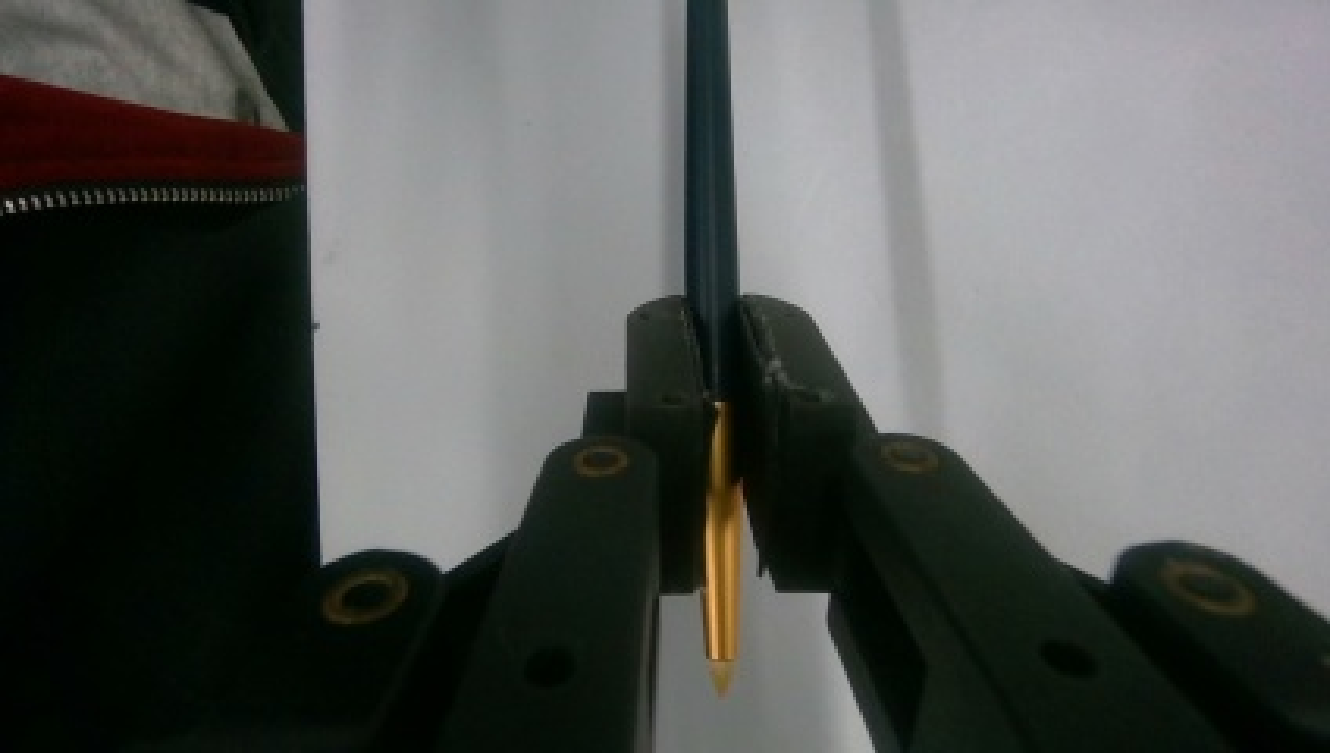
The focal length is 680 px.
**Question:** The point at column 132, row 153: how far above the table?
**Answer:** 2.3 centimetres.

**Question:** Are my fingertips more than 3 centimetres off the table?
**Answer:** Yes.

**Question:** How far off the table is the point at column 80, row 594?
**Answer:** 1.6 centimetres.

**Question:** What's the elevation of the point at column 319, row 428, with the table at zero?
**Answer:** 0.0 centimetres.

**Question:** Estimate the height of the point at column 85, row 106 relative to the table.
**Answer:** 2.7 centimetres.

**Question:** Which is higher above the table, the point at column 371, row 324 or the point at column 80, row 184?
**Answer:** The point at column 80, row 184.

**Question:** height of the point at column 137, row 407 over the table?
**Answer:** 1.6 centimetres.

